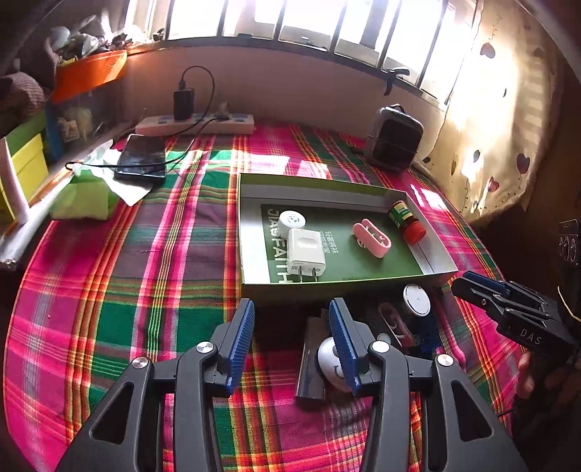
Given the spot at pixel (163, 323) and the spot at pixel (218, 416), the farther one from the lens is the spot at pixel (163, 323).
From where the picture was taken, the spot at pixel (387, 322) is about 172 millimetres away.
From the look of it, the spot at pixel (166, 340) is 140 millimetres from the camera.
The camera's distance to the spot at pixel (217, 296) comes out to 175 millimetres.
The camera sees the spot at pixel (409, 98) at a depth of 479 millimetres.
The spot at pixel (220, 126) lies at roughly 388 millimetres from the camera.
